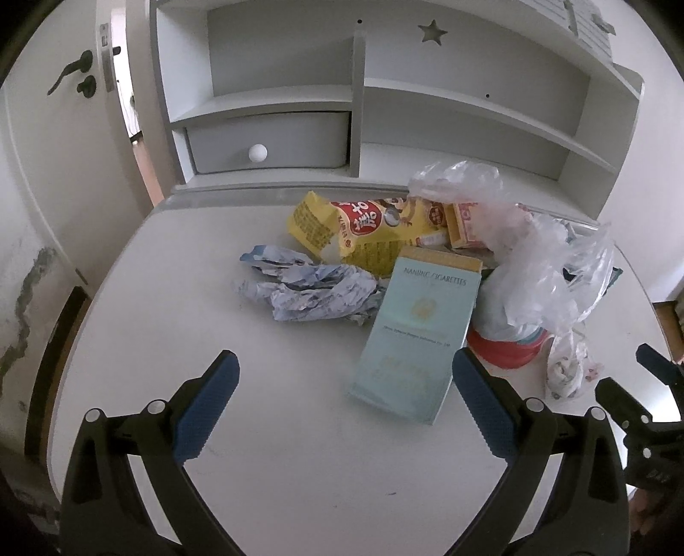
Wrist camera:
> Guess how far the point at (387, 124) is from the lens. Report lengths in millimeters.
Maybe 282 millimeters.
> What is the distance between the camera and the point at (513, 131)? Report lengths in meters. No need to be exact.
I'd estimate 0.27 meters.
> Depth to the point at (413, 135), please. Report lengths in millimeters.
Depth: 292 millimeters.
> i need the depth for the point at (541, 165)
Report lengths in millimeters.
Close to 303 millimeters.
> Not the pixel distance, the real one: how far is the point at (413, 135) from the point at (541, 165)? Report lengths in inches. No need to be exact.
Approximately 9 inches.
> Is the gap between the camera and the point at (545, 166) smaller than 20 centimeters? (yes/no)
No
